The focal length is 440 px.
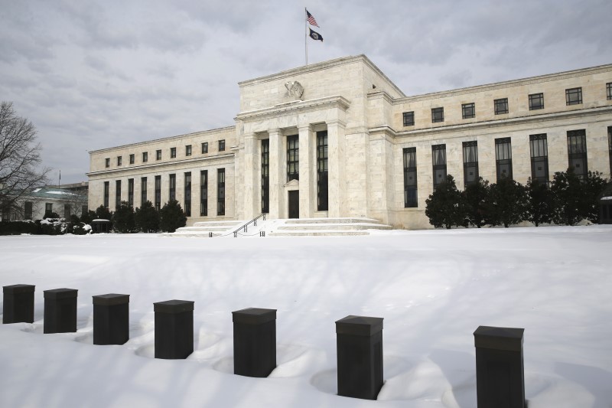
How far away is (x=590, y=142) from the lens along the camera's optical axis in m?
35.9

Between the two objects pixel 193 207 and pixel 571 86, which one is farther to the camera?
pixel 193 207

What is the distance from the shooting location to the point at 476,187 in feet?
114

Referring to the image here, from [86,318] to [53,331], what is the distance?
4.66 ft

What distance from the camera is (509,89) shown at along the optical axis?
3938 centimetres

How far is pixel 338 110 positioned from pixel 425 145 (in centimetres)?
938

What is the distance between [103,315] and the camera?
23.7 feet

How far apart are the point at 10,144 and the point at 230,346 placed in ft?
126

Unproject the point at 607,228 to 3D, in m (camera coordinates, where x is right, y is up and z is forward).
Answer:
(16.46, -1.34, 23.88)

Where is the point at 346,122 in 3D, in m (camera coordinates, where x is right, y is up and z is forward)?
(3.74, 7.56, 40.72)

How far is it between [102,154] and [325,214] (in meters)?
43.5

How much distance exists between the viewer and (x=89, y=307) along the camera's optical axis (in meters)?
10.5

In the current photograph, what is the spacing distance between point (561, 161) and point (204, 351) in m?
38.5

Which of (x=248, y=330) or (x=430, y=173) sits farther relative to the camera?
(x=430, y=173)

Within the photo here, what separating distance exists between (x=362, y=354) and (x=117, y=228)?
53.5m

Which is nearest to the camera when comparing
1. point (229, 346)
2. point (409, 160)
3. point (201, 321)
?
point (229, 346)

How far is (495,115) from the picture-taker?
40.1 metres

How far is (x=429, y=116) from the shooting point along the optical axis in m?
42.3

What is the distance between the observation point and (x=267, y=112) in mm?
41969

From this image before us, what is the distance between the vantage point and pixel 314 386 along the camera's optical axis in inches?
213

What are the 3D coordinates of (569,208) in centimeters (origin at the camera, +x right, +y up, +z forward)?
(1840, -32, 3050)

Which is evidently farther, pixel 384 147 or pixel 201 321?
pixel 384 147

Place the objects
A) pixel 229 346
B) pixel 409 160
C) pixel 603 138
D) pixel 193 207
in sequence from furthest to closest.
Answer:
pixel 193 207
pixel 409 160
pixel 603 138
pixel 229 346
